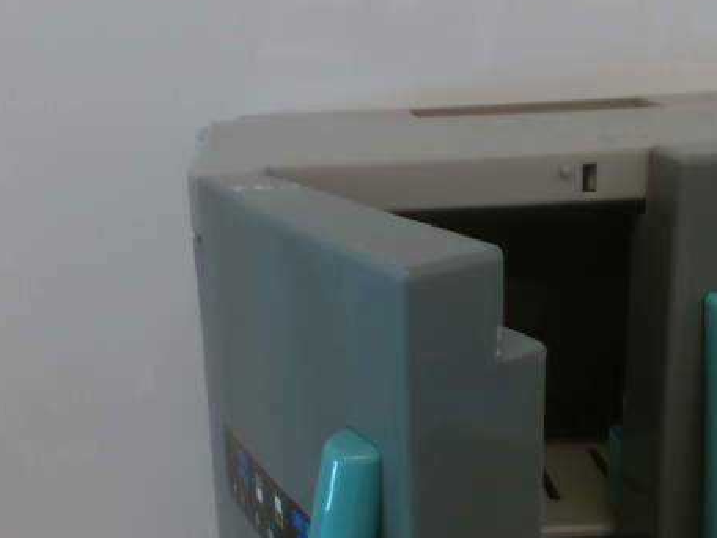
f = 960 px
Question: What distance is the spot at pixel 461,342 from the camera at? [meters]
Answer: 0.242

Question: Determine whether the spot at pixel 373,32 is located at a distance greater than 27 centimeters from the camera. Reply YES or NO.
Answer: YES

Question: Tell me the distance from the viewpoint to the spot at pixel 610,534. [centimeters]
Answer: 41.2

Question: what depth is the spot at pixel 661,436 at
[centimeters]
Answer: 37.0

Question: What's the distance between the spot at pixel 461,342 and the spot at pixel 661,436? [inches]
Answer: 6.4

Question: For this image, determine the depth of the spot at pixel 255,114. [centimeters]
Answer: 55.9

